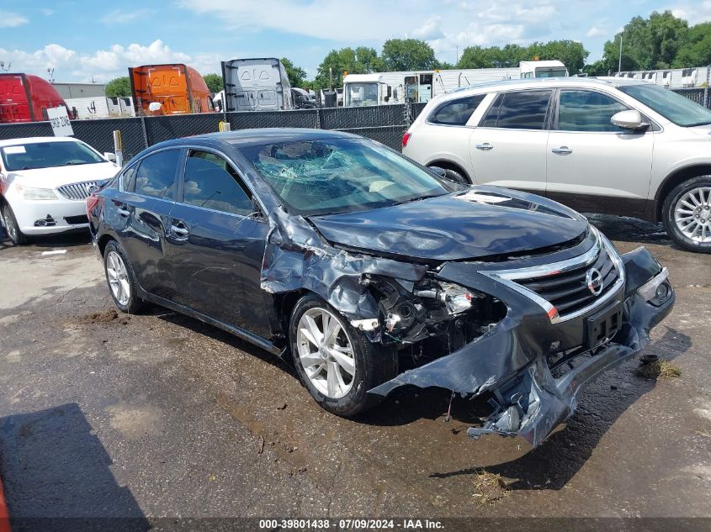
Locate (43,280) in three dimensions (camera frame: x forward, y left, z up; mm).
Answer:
(7527, 3852, -177)

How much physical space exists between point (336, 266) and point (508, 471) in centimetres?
137

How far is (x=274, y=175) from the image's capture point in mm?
4102

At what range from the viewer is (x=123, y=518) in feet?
9.42

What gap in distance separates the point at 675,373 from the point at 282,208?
8.95 feet

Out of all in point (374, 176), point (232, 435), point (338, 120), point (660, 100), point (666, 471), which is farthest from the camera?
point (338, 120)

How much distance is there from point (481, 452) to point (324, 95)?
98.7ft

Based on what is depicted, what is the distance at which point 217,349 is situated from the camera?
16.0 ft

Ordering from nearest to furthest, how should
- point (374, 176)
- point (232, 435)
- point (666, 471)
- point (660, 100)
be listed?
point (666, 471)
point (232, 435)
point (374, 176)
point (660, 100)

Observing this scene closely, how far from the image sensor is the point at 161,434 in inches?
142

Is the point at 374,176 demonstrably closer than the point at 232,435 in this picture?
No

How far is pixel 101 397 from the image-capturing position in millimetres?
4176

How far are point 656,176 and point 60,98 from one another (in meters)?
21.8

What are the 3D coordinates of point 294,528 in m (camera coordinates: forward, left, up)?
(2.73, 0.28, -1.18)

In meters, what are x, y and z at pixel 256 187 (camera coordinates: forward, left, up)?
(3.99, 0.65, 0.51)

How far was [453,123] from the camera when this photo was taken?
8.10m

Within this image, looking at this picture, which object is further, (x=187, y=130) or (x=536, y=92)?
(x=187, y=130)

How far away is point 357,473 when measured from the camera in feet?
10.2

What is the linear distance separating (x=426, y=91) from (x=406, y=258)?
27.6 meters

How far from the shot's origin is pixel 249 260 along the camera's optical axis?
390cm

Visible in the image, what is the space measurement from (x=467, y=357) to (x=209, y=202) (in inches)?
92.3

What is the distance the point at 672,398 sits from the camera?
3643 mm
